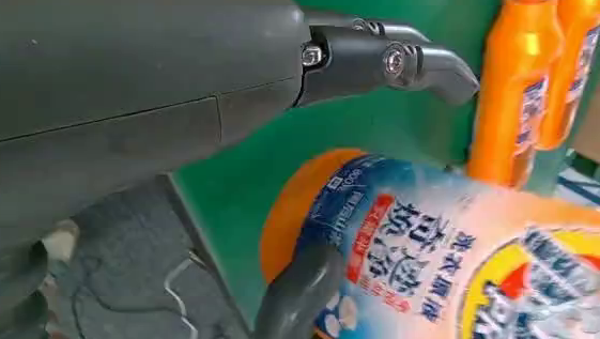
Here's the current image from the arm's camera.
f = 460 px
The additional distance from the camera to point (454,166), beyond point (316,125), is 20.1 cm.
The additional distance from the camera to point (481,43), beyond point (241,292), is 8.7 cm.
Point (326,119) is at a depth of 36.6 cm.
The photo places point (360,129) at a depth of 40.0 cm.
Straight-line distance, point (241,292) to point (481,43): 34.7 cm.
